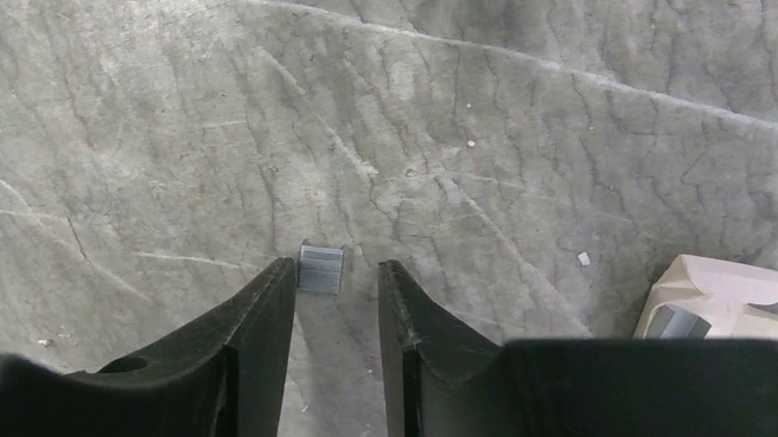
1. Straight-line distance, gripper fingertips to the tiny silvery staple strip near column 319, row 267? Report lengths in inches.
Approximately 0.3 inches.
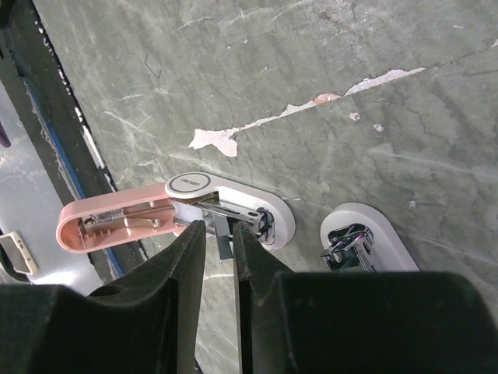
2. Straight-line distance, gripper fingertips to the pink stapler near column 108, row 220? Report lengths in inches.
Approximately 2.3 inches.
